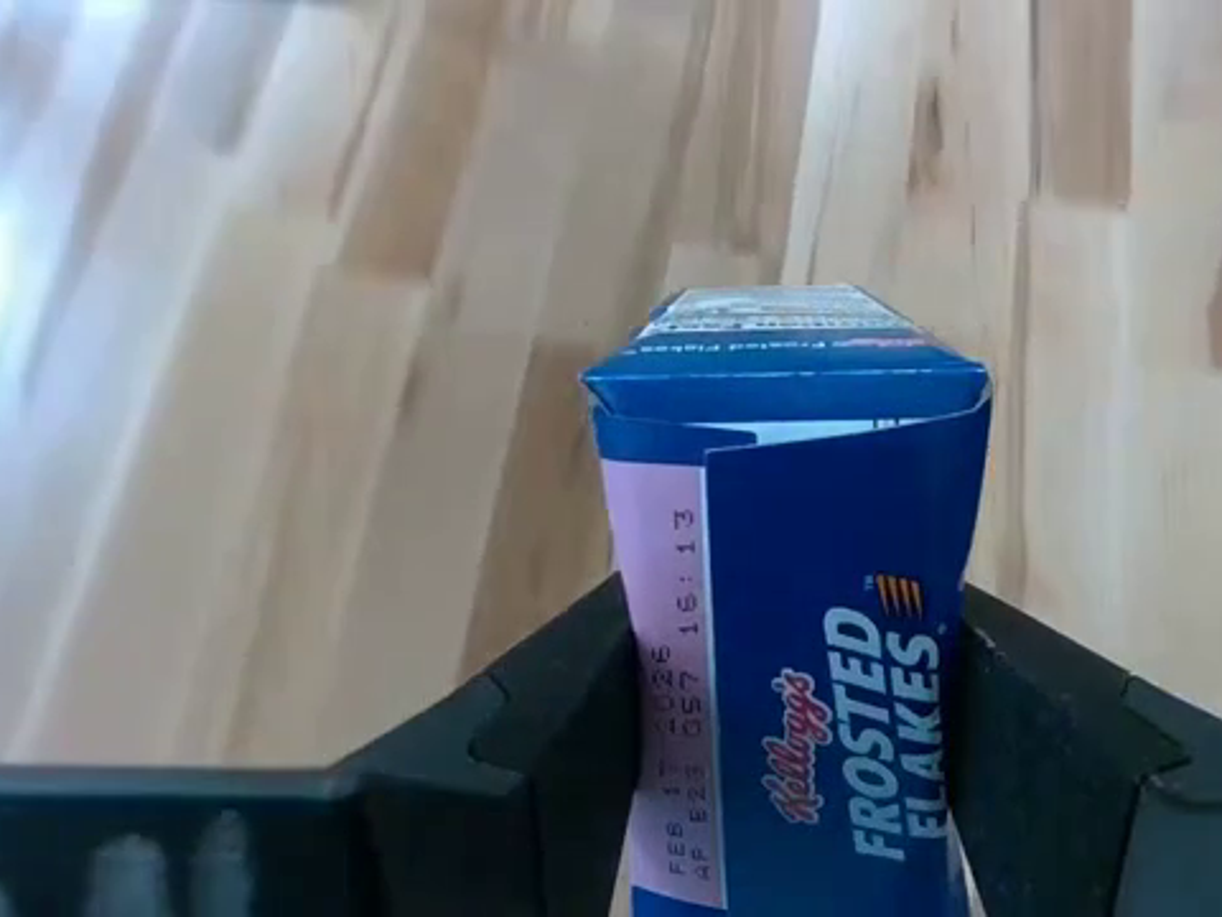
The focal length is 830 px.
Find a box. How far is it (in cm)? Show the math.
Position in the image: (793, 416)
Edge pixels: (630, 602), (958, 602)
Apparent span = 958 - 630 = 328 px
True span ≈ 3.4 cm
Depth = focal length × true span / apparent span = 830 × 3.4 / 328 = 8.6 cm
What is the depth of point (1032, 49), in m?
0.346
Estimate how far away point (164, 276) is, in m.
0.316
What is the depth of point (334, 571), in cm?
28.6
